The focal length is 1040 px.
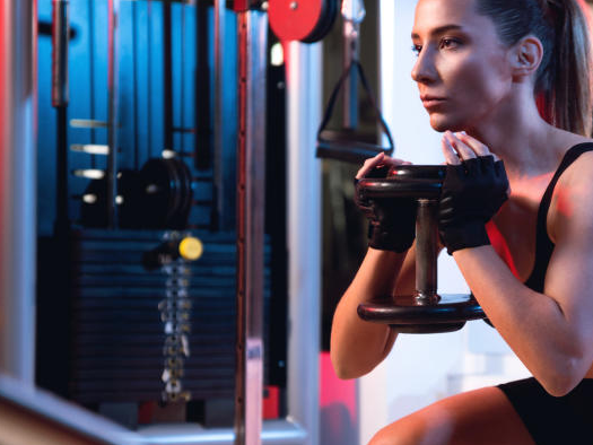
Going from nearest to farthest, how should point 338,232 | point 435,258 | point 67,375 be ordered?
point 435,258, point 67,375, point 338,232

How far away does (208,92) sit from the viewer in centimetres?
302

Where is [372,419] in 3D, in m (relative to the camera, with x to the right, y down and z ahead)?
(0.22, 0.57, 3.00)

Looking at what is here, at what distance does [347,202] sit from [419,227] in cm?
165

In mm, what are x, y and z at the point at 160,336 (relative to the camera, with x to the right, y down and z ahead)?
(-347, 293, 2705)

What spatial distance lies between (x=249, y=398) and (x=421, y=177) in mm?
782

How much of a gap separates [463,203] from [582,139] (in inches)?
13.8

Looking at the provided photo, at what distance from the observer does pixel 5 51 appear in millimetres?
2594

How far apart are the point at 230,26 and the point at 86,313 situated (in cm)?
96

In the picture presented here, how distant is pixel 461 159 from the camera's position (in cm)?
158

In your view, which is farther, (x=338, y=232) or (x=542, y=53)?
(x=338, y=232)

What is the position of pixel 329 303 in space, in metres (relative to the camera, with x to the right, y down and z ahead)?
(0.10, 0.26, 3.31)

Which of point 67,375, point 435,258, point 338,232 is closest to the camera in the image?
point 435,258

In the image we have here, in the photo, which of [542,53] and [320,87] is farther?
[320,87]

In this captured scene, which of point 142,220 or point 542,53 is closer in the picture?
point 542,53

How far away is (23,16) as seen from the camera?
2.61 m

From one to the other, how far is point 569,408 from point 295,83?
56.5 inches

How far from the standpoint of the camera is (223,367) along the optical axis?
279 cm

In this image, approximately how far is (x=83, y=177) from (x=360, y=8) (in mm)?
916

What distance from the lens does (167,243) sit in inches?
106

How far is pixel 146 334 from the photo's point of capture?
269 centimetres

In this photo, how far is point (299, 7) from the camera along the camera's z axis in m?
2.23

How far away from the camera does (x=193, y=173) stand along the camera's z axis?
116 inches
